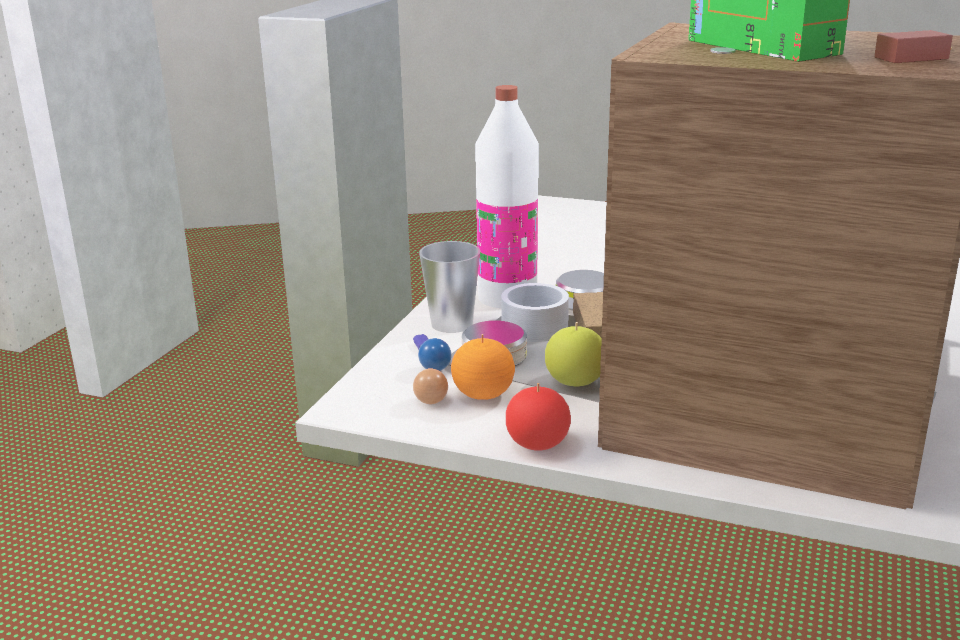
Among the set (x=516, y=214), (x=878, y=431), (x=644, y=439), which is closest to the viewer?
(x=878, y=431)

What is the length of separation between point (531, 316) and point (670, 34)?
0.432 m

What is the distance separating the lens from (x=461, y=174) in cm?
453.4

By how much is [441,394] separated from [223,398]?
6.421 feet

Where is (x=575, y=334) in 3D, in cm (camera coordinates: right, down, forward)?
(11.6, 1.8, 125.1)

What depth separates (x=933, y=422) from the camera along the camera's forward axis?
1.187m

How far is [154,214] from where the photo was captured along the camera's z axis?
3.173 m

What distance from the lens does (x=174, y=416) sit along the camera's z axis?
295.2 cm

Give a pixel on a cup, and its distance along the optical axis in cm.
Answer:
(450, 283), 138.8 cm

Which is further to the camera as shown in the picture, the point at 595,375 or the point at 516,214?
the point at 516,214

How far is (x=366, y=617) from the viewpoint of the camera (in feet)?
7.096

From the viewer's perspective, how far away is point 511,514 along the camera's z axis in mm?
2490

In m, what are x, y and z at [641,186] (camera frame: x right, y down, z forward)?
(0.157, -0.130, 1.006)

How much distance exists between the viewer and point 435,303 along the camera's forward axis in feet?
4.634

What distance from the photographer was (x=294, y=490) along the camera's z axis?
2.599 m

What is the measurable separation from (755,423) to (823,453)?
0.072m

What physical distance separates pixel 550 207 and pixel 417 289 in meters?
1.894

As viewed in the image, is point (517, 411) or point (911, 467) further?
point (517, 411)

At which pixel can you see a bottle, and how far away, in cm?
(506, 199), 143.0 cm
